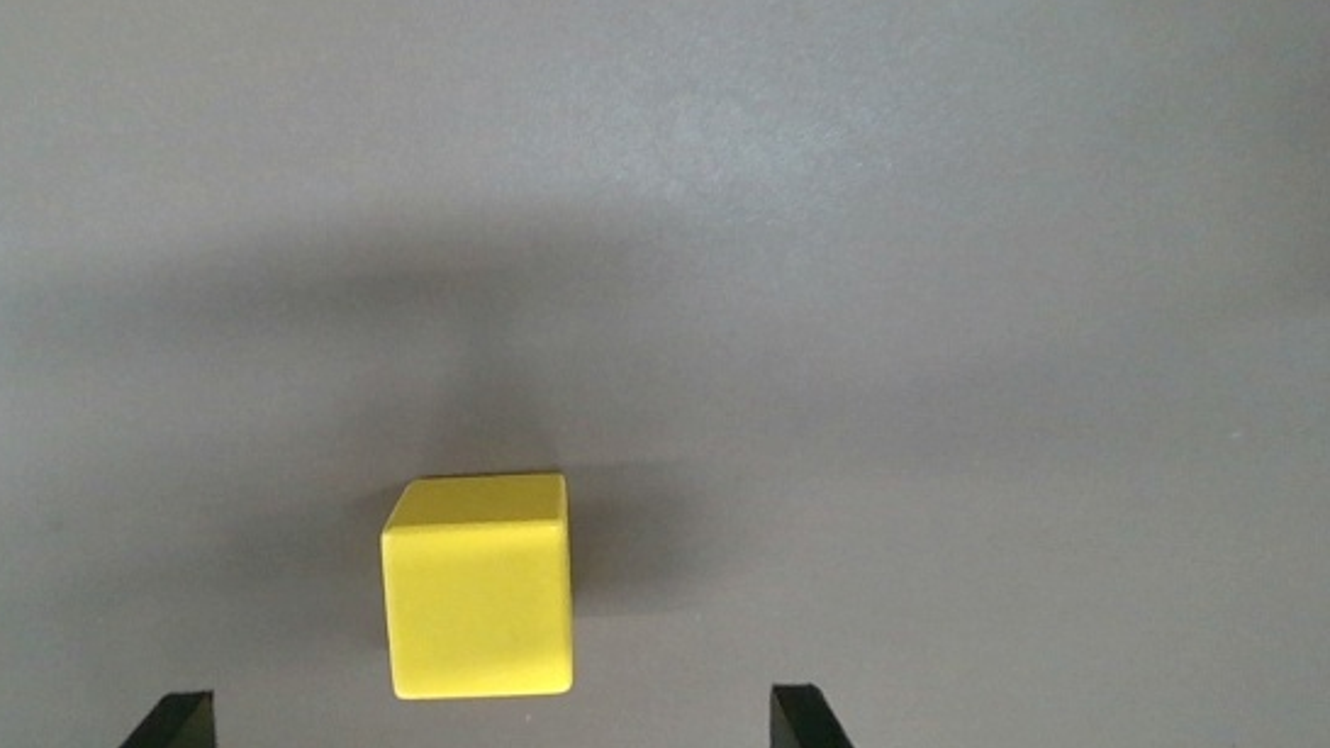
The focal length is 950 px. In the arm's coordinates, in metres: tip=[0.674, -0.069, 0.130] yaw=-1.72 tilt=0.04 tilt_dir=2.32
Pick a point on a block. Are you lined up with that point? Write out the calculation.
Block: at (481, 585)
Spot straight below the gripper: (520, 538)
Gap right in the image ≈ -0.011 m
Gap up in the image ≈ -0.013 m
Image right, in the arm's axes = (cos(yaw), sin(yaw)) = (cos(-1.72), sin(-1.72)) = (-0.149, -0.989)
Image up, in the arm's axes = (-sin(yaw), cos(yaw)) = (0.989, -0.149)
Move = gap right × image right + gap up × image up = -0.011 × (-0.149, -0.989) + (-0.013) × (0.989, -0.149) = (-0.011, 0.013) m
Target = tip + move = (0.674, -0.069) + (-0.011, 0.013) = (0.663, -0.056) m
Distance to move = √((-0.011)² + 0.013²) = 0.017 m
Lined up (within 0.02 m)? 0.017 < 0.02, so yes
